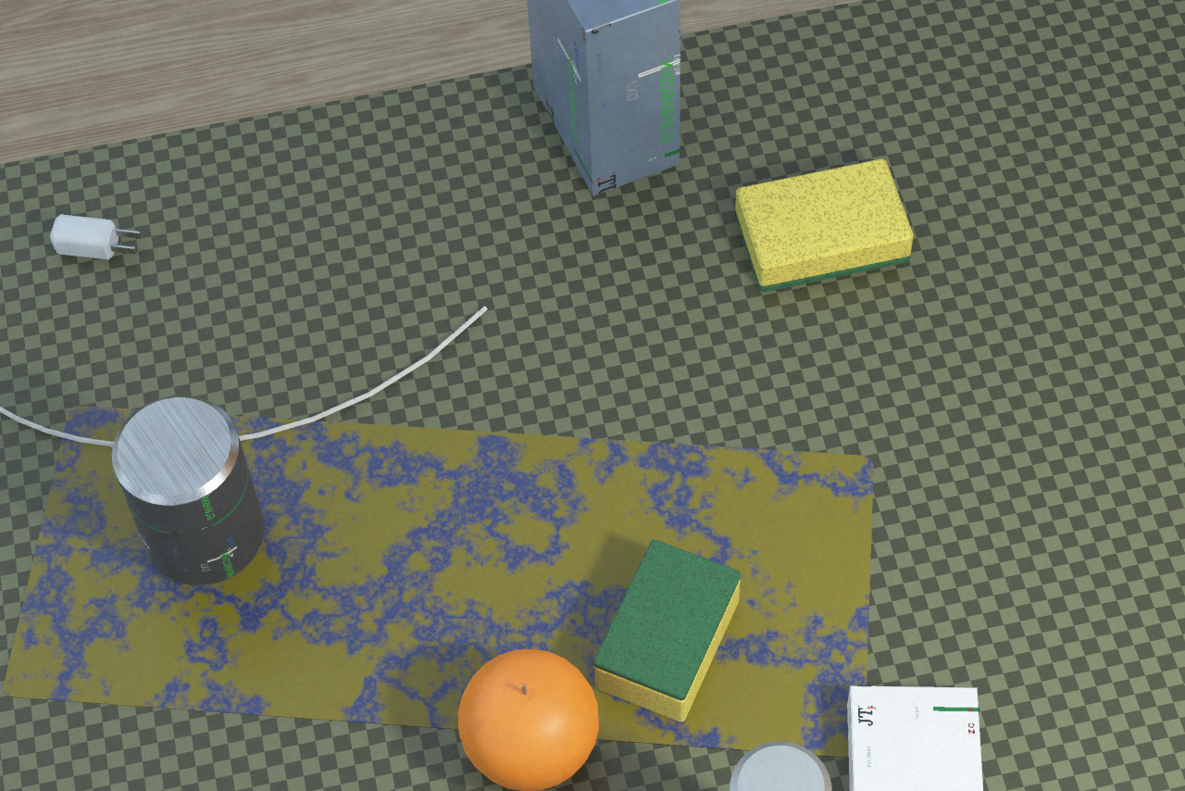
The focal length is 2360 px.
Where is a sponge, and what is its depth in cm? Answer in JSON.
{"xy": [823, 225], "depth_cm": 153.7}
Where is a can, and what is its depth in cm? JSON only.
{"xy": [189, 489], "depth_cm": 135.4}
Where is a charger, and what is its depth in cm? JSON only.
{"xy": [89, 237], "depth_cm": 155.8}
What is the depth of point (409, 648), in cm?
141.9
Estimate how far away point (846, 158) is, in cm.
160.2
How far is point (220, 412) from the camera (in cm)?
138.1
